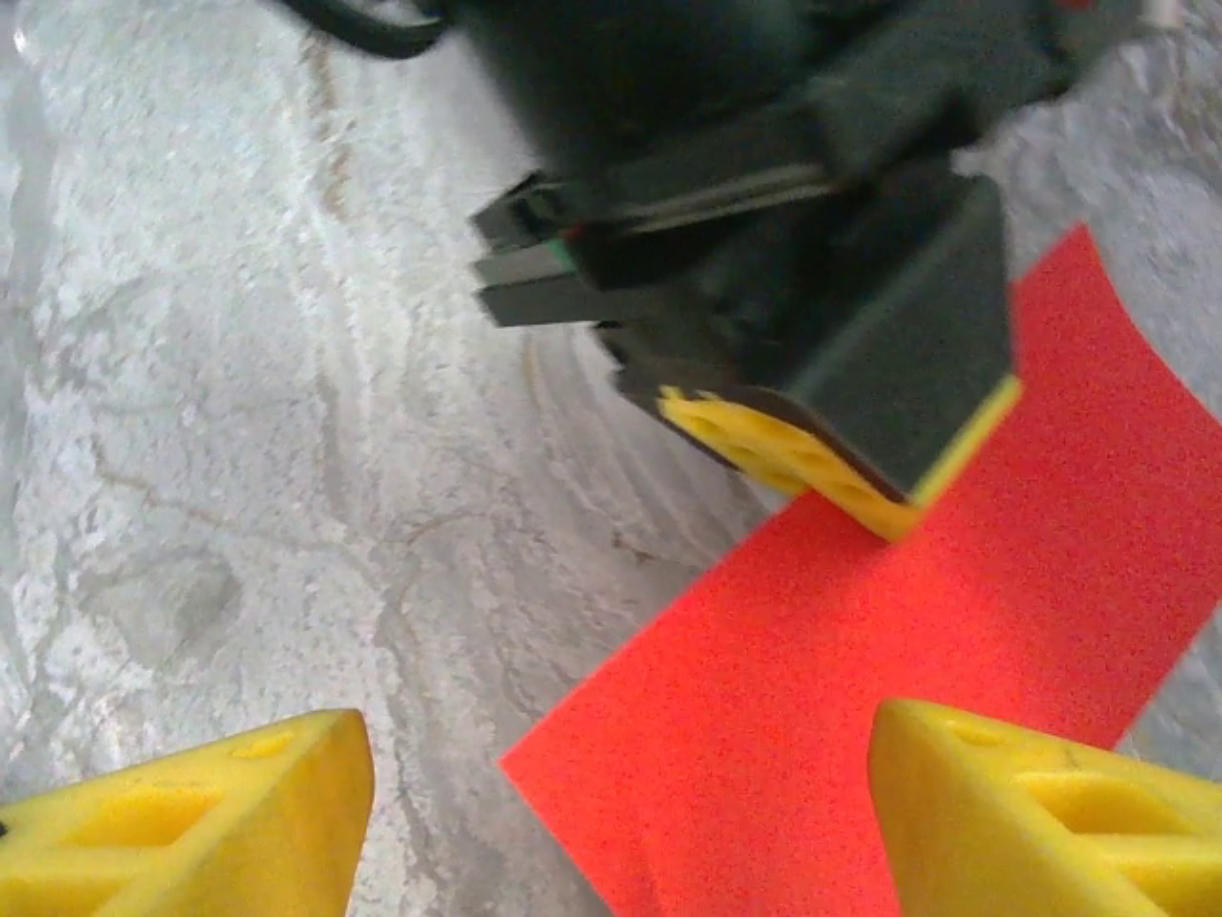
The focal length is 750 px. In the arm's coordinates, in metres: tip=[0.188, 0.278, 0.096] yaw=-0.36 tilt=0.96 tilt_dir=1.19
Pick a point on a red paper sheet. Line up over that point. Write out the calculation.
Red paper sheet: at (697, 774)
Going straight down, the gripper lands at: (615, 781)
Offset right in the image ≈ 0.015 m
Offset up in the image ≈ 0.002 m
Image right, in the arm's axes = (cos(yaw), sin(yaw)) = (cos(-0.36), sin(-0.36)) = (0.936, -0.352)
Image up, in the arm's axes = (-sin(yaw), cos(yaw)) = (0.352, 0.936)
Move = offset right * image right + offset up * image up = 0.015 * (0.936, -0.352) + 0.002 * (0.352, 0.936) = (0.015, -0.003) m
Target = tip + move = (0.188, 0.278) + (0.015, -0.003) = (0.203, 0.275) m
Distance to move = sqrt(0.015^2 + (-0.003)^2) = 0.015 m
Lined up to begin with (within 0.02 m)? 0.015 < 0.02, so yes
